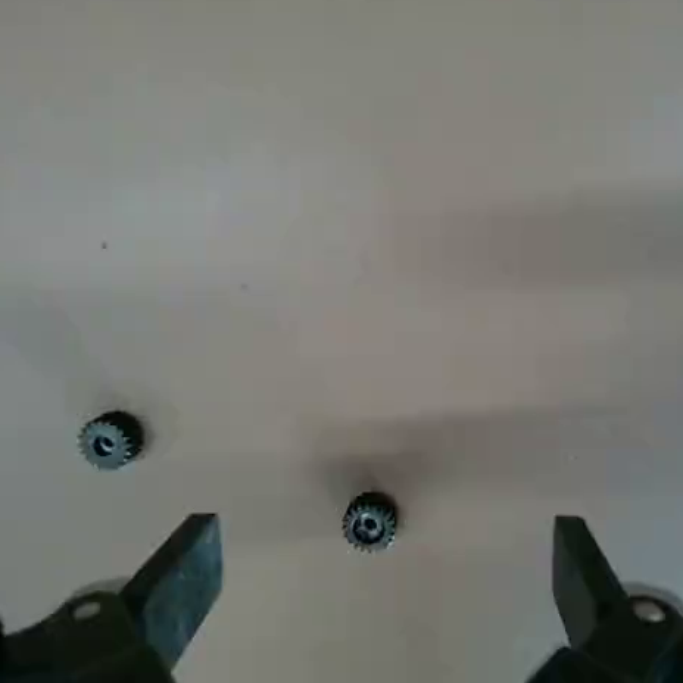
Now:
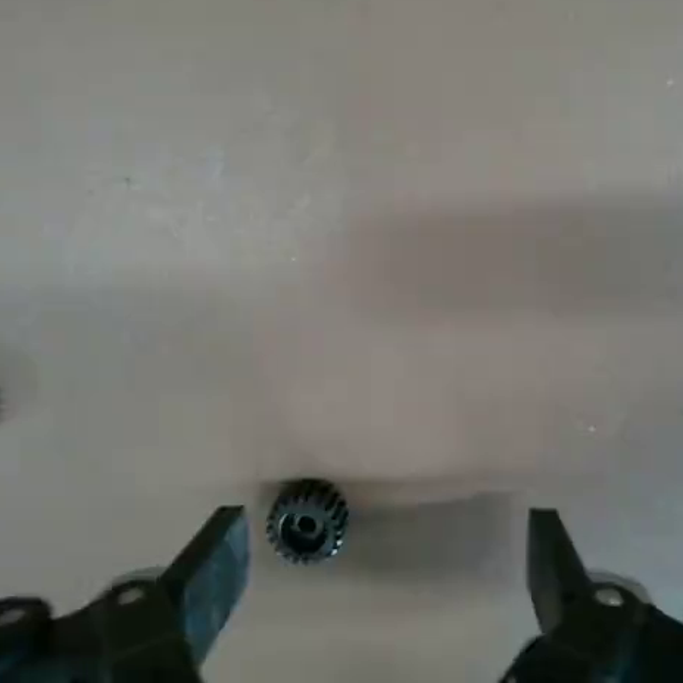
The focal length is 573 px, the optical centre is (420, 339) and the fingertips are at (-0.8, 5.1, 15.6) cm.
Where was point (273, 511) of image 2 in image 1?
[346, 514]
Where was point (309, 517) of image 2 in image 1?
[371, 519]
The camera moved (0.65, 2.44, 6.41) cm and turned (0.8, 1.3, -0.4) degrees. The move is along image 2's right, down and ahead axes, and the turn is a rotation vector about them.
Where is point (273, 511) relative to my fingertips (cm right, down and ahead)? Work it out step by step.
In image 1: (346, 514)
Lens distortion: small
Corrected for the turn = (346, 514) rotated by (-0.8, -1.3, 0.4) degrees = (331, 523)
Shift in x = 331 - 273 = 58 px
Pixels from centre = 331 - 420 = -89 px
Depth = (focal length * move right - pixels from centre * move ahead) / shift = (573 * 0.65 - (-89) * 6.41) / 58 = (372.45 - (-570.49)) / 58 = 942.94 / 58 = 16.3 cm
Right of the camera = (x - centre x) * depth / focal length = (273 - 420) * 16.3 / 573 = -4.2 cm
Down from the camera = (y - centre y) * depth / focal length = (511 - 339) * 16.3 / 573 = 4.9 cm
From the fingertips = (right, down, depth) - fingertips = (-4.2, 4.9, 16.3) - (-0.8, 5.1, 15.6) = (-3.4, -0.2, 0.7) cm
Would closing now pinch that exact spot? maybe
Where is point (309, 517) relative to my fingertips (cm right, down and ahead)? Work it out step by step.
In image 1: (371, 519)
Lens distortion: small
Corrected for the turn = (371, 519) rotated by (-0.8, -1.3, 0.4) degrees = (356, 528)
Shift in x = 356 - 309 = 47 px
Pixels from centre = 356 - 420 = -64 px
Depth = (focal length * move right - pixels from centre * move ahead) / shift = (573 * 0.65 - (-64) * 6.41) / 47 = (372.45 - (-410.24)) / 47 = 782.69 / 47 = 16.7 cm
Right of the camera = (x - centre x) * depth / focal length = (309 - 420) * 16.7 / 573 = -3.2 cm
Down from the camera = (y - centre y) * depth / focal length = (517 - 339) * 16.7 / 573 = 5.2 cm
From the fingertips = (right, down, depth) - fingertips = (-3.2, 5.2, 16.7) - (-0.8, 5.1, 15.6) = (-2.4, 0.1, 1.1) cm
Would closing now pinch that exact spot? maybe
